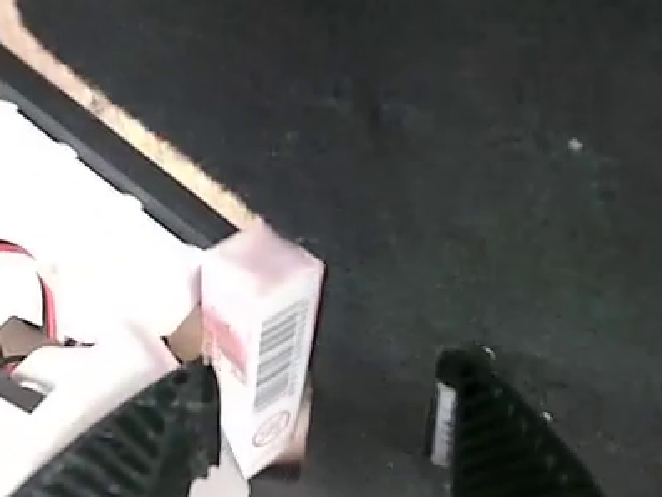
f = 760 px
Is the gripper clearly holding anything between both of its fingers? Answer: No, the fingers are open
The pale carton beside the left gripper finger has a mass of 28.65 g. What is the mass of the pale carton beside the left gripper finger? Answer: The pale carton has a mass of 28.65 g.
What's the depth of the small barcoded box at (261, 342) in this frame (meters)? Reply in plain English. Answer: The small barcoded box at (261, 342) sits 0.134 m from the camera.
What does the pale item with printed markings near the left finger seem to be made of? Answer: Cardboard or thick paper
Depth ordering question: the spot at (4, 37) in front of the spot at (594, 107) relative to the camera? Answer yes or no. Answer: no
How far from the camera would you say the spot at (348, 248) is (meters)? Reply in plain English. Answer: The depth of the spot at (348, 248) is 0.130 m.
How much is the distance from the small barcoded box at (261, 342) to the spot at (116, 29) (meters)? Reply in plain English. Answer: Measured in 3D, the distance from the small barcoded box at (261, 342) to the spot at (116, 29) is 0.058 m.
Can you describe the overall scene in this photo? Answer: Two dark, ridged gripper fingers reach in from the bottom of the view over a dark, speckled surface. Between them, nearer the left finger, is a pale item with printed markings. On the left are overexposed white shapes, a dark straight edge and a tan strip running diagonally.
